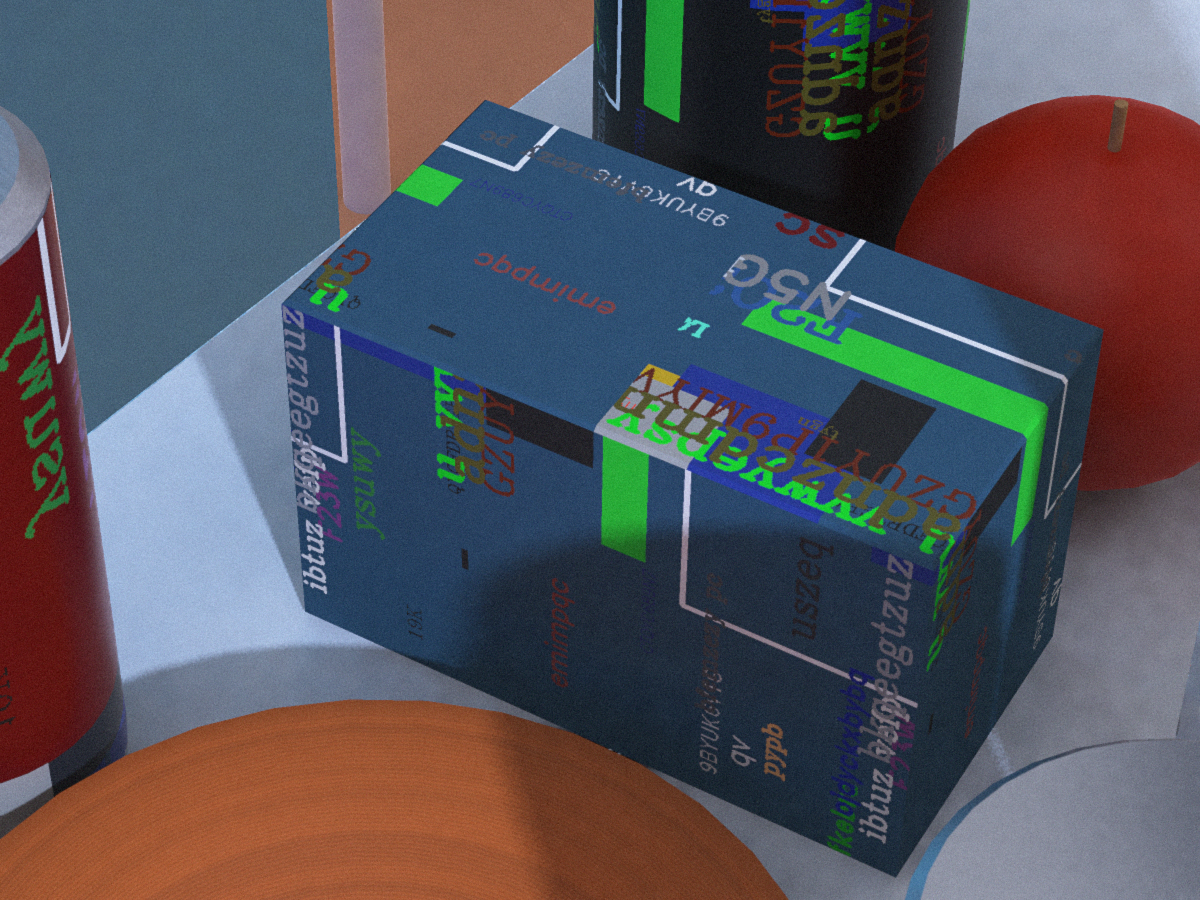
Query: How much is the distance from the spot at (536, 410) to the box at (687, 474)? Use a full sentence.
Result: A string stretched from the spot at (536, 410) to the box at (687, 474) would measure 0.028 meters.
Query: Along the viewing direction, how far away is the box at (687, 474)? Use a full sentence.
Result: The box at (687, 474) lies at roughly 0.500 meters from the camera.
Query: Find the distance between the spot at (516, 591) and the camera. Use a full sentence.
Result: The spot at (516, 591) sits 0.542 meters from the camera.
